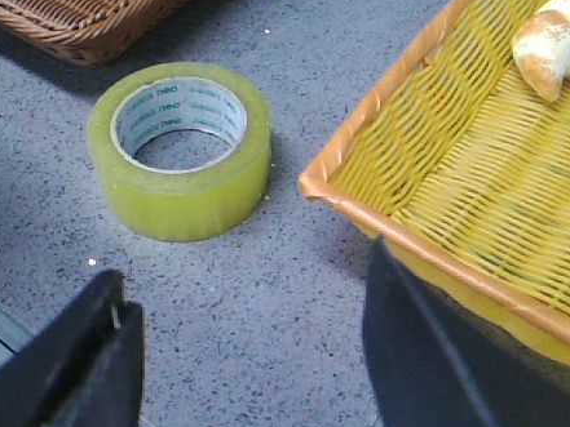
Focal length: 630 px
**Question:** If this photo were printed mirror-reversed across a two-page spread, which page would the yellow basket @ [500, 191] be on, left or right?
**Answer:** left

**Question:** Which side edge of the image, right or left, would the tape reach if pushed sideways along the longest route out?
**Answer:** right

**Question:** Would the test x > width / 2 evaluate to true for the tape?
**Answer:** no

